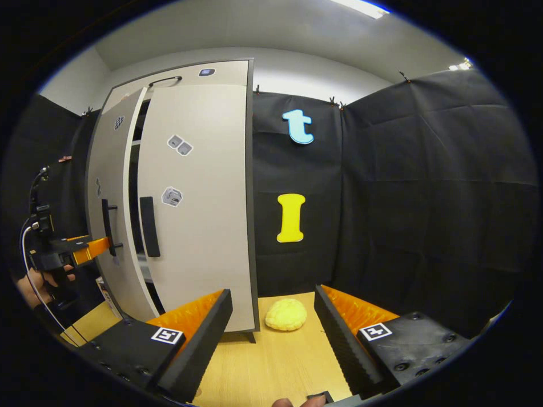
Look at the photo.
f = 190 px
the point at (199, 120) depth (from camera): 36.4 cm
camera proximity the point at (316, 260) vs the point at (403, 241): the point at (403, 241)
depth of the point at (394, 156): 73.5 cm
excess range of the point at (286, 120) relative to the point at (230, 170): 64.6 cm
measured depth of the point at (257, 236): 99.0 cm
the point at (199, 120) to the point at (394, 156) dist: 86.3 cm
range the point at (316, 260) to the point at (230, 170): 94.8 cm
